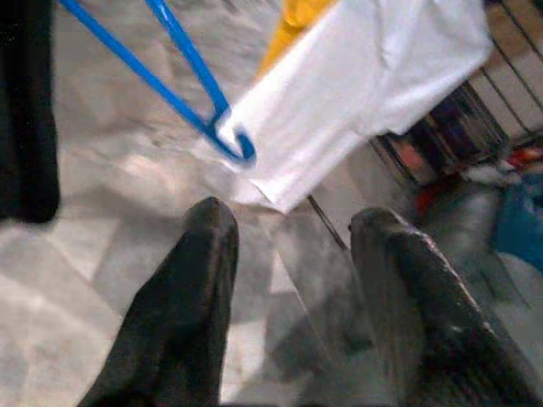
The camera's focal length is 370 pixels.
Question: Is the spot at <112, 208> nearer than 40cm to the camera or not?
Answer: No

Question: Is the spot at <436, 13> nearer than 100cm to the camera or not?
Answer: Yes

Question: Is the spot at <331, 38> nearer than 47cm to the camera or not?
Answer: No

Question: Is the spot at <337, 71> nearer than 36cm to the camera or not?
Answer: No

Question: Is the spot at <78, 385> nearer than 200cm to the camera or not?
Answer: Yes

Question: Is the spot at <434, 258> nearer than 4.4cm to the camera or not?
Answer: No

